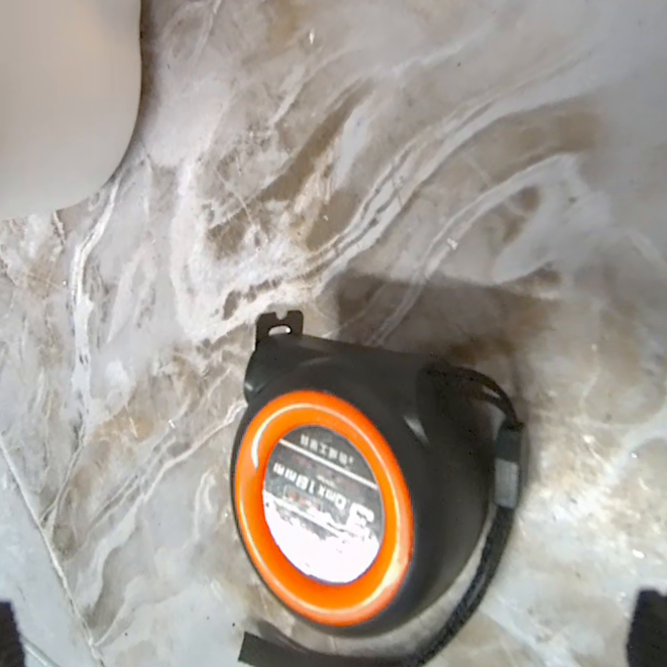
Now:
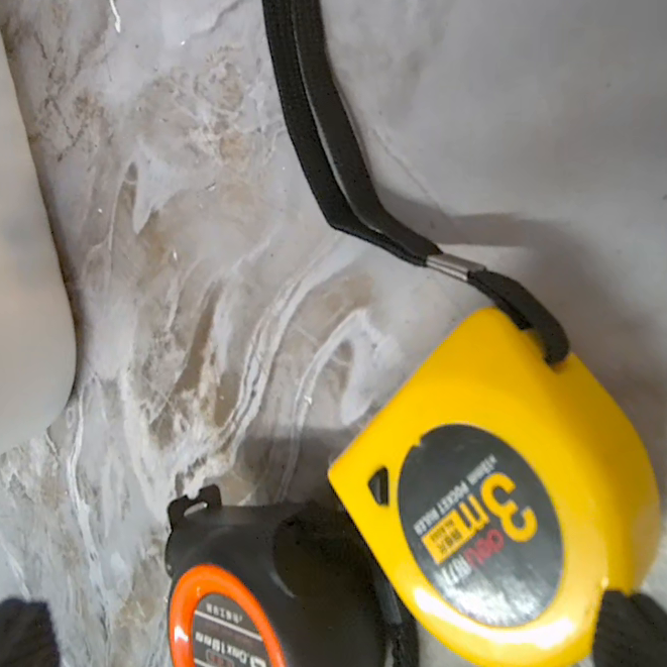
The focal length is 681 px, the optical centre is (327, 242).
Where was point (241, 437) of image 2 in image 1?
[339, 268]
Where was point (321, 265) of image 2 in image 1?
[530, 90]
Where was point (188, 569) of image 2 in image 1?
[285, 393]
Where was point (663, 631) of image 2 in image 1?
on the gripper
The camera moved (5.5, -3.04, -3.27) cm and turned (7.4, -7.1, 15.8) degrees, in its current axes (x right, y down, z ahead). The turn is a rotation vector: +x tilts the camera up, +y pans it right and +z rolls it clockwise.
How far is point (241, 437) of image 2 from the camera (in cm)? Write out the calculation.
Same point in image 1: (339, 268)
Lens distortion: small, but non-square pixels can throw off triangulation
Estimated depth ~ 20.5 cm
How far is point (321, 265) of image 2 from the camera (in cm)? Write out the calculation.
Same point in image 1: (530, 90)
Lens distortion: small, but non-square pixels can throw off triangulation
Estimated depth ~ 17.6 cm
